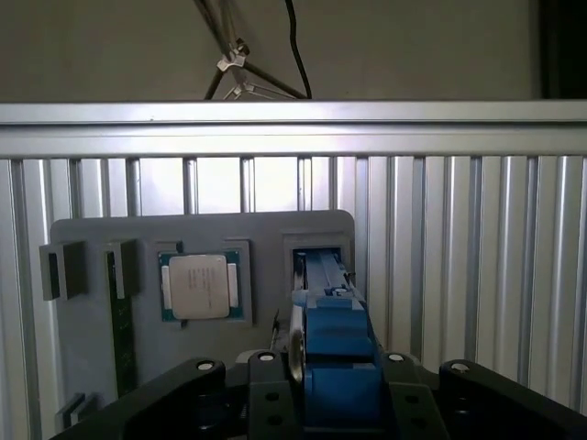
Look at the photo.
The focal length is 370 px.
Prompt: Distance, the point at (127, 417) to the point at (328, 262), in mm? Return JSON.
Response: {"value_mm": 135}

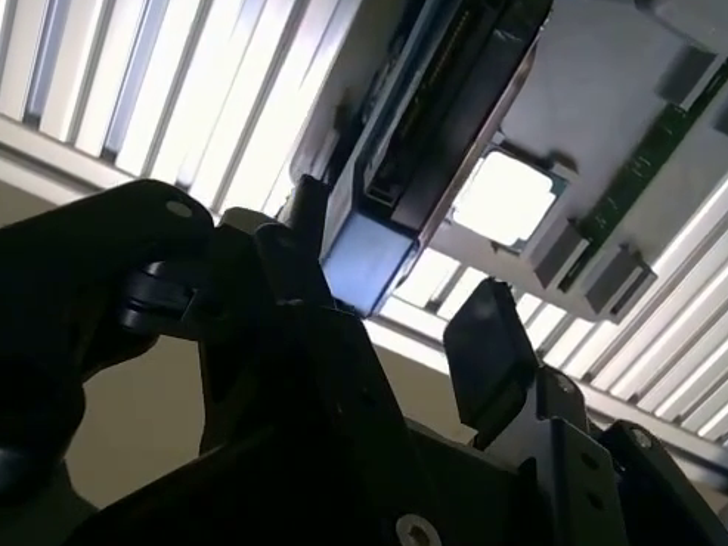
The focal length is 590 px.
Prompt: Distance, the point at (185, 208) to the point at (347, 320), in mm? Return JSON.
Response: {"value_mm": 36}

